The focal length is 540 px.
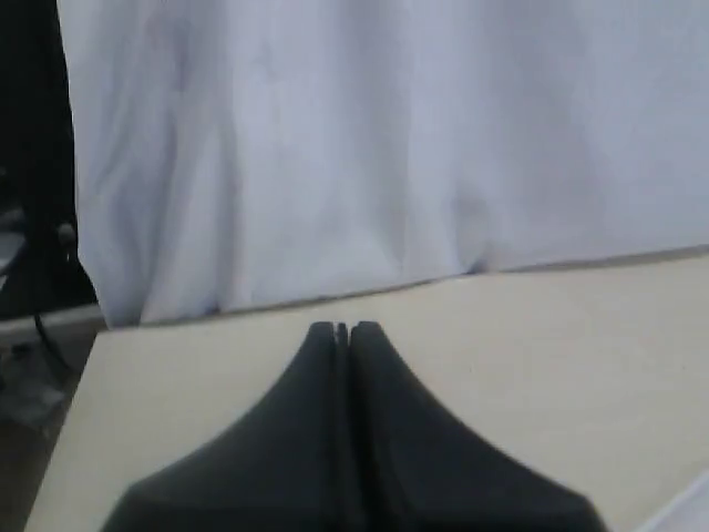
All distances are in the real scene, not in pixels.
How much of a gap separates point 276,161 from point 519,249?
1.133 ft

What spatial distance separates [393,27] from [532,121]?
0.667 ft

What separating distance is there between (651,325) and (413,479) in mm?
674

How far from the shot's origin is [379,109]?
2.026 ft

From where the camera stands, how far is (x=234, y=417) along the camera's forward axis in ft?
1.830

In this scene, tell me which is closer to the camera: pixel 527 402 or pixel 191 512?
pixel 191 512

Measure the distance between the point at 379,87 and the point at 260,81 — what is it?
0.426ft

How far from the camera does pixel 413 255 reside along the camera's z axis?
710mm

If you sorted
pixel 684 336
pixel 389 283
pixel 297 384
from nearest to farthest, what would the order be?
pixel 297 384, pixel 684 336, pixel 389 283

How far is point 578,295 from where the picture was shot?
69.8 cm

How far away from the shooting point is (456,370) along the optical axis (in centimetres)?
59.2

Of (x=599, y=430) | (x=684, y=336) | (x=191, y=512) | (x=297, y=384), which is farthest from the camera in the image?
(x=684, y=336)

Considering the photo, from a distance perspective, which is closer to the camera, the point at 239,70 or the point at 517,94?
the point at 239,70

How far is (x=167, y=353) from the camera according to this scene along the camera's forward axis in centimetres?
65.7

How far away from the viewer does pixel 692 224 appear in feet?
2.421

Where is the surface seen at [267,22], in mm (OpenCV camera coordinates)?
(-86, -221, 555)

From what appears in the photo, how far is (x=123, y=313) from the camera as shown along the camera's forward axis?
0.703 meters

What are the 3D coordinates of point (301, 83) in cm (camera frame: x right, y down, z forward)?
(-5.5, -17.0, 59.0)

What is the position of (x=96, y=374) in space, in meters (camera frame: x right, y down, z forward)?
(-0.295, 0.153, 0.635)

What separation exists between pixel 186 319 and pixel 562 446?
466mm

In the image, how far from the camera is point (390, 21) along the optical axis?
57.4 cm

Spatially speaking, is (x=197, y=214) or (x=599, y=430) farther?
(x=197, y=214)

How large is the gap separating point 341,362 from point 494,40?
22.96 inches
